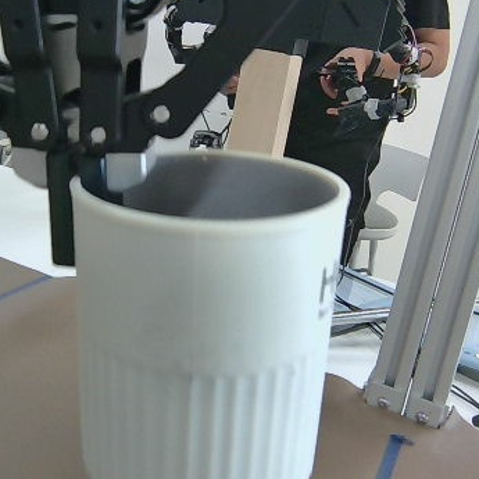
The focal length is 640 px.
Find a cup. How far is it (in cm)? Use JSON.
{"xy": [208, 274], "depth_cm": 16.7}
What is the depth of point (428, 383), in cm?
53.7
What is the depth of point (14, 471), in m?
0.418
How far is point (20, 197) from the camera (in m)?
1.403
